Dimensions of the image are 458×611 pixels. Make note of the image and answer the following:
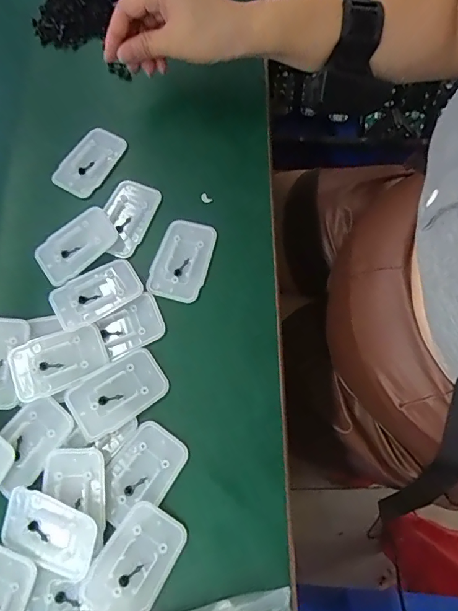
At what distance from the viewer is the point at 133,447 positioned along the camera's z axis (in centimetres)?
31.4

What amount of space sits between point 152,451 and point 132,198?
20.9 centimetres

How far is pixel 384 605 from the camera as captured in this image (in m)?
0.445

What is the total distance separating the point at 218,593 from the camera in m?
0.281

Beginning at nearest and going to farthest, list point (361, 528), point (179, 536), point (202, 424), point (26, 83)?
point (179, 536)
point (202, 424)
point (26, 83)
point (361, 528)

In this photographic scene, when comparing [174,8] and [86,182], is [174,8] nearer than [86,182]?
Yes

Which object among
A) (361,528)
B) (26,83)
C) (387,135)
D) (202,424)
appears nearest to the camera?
(202,424)

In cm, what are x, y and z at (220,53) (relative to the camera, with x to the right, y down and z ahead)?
(-0.7, -20.3, 35.3)

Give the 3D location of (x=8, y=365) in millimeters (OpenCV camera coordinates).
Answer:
(-167, 46, 332)

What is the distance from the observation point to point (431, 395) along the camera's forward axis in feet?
1.109

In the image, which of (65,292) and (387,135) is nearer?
(65,292)

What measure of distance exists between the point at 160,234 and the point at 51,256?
93 millimetres

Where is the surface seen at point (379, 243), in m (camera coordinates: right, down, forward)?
(0.129, -0.053, 0.375)

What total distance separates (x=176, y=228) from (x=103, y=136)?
12.0 centimetres

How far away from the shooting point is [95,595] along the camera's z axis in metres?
0.280

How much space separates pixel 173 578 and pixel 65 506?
0.086 metres

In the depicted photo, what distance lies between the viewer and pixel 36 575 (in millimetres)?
288

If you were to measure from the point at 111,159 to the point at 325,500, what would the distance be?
0.835 m

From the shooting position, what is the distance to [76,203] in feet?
1.253

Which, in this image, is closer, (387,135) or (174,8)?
(174,8)

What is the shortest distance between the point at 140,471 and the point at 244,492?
75mm

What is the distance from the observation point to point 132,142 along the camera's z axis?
40.4 cm

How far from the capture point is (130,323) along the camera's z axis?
34.4 cm
